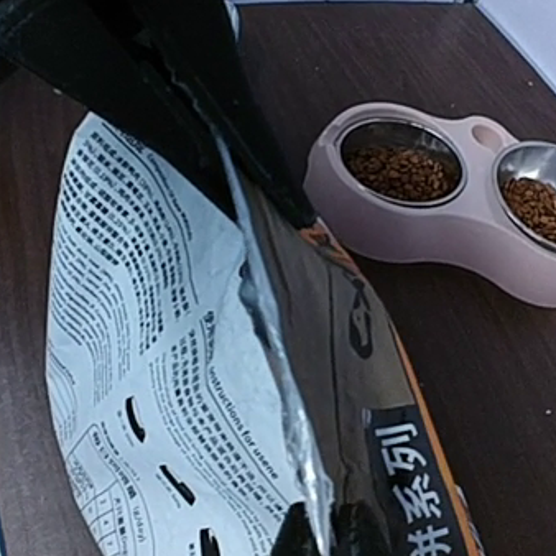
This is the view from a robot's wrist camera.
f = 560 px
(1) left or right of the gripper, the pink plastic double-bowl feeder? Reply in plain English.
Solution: Right, no doubt.
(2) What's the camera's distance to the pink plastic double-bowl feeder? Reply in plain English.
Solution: About 0.460 m from the camera.
